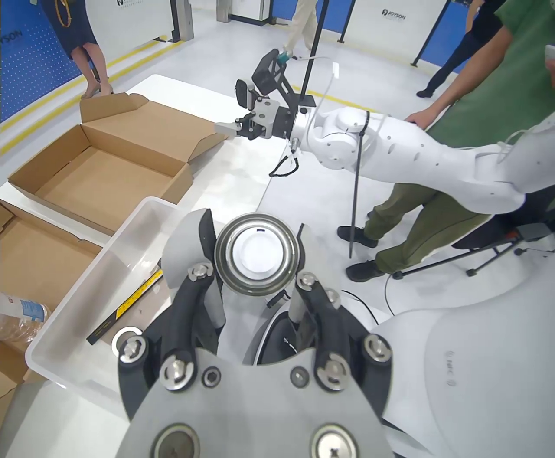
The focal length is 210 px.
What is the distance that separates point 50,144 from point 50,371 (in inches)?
19.46

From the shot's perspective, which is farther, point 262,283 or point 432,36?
point 432,36

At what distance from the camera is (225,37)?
3.276 m

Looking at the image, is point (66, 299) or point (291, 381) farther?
point (66, 299)

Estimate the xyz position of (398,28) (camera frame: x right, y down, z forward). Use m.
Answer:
(2.176, -3.240, 3.018)

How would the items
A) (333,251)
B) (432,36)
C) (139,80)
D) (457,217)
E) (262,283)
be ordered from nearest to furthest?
(262,283) < (457,217) < (333,251) < (139,80) < (432,36)

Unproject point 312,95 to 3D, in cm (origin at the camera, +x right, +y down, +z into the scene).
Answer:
(62.2, -168.3, 251.7)

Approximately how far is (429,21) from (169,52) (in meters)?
3.889

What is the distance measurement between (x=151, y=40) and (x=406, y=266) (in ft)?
14.074

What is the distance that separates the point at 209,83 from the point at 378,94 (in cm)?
224.3

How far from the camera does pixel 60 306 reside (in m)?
0.267

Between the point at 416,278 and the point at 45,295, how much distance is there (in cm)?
172.1

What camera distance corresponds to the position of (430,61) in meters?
3.144

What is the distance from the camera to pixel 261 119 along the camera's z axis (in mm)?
393

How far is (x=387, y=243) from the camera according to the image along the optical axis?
1.444 meters

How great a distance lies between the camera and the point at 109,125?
1.698ft

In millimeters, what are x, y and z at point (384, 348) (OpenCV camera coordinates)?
(43, 42, 71)

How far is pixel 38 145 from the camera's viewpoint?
5.146ft

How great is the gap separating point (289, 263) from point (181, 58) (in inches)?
145.80

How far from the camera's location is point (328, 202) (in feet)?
5.203

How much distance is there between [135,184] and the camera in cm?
50.6

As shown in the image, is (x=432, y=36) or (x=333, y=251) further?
(x=432, y=36)

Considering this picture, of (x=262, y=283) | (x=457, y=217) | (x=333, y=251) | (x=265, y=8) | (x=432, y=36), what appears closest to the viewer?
(x=262, y=283)
